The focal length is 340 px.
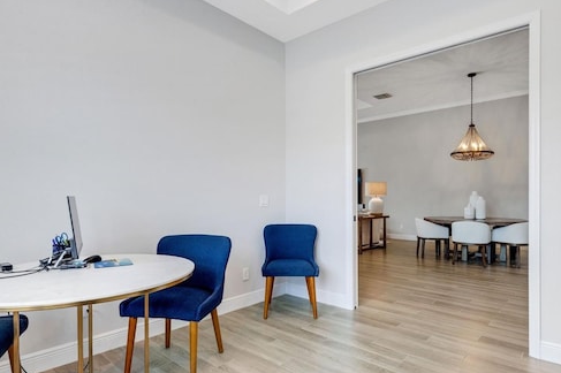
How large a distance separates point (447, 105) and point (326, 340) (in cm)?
645

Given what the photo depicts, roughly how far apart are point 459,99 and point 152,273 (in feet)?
23.5

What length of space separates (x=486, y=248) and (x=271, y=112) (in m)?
4.08

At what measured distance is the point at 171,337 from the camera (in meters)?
2.68

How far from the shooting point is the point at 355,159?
3.36m

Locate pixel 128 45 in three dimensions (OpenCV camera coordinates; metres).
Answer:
(-1.15, -1.07, 2.66)

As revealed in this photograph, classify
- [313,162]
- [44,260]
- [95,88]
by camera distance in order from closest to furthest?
1. [44,260]
2. [95,88]
3. [313,162]

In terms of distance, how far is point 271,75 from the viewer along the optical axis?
3.82 metres

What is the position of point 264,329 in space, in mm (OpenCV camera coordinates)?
(-134, 1210, 2859)

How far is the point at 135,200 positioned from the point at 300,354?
168 cm

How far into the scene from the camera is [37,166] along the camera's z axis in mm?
2213

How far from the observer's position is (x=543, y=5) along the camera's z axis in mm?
2310

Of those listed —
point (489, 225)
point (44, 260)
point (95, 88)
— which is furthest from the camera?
point (489, 225)

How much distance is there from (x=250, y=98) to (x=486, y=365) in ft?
9.87

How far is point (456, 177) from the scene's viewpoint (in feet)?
24.3

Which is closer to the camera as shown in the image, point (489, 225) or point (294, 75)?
point (294, 75)

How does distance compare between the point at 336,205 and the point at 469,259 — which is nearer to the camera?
the point at 336,205

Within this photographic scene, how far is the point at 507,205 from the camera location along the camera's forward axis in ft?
22.1

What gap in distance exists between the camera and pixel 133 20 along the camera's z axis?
2.70 m

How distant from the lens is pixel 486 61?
4945 millimetres

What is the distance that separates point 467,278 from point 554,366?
2.42 metres

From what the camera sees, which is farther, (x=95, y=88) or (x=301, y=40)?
(x=301, y=40)

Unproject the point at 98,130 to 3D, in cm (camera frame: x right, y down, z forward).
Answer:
(-130, -40, 249)
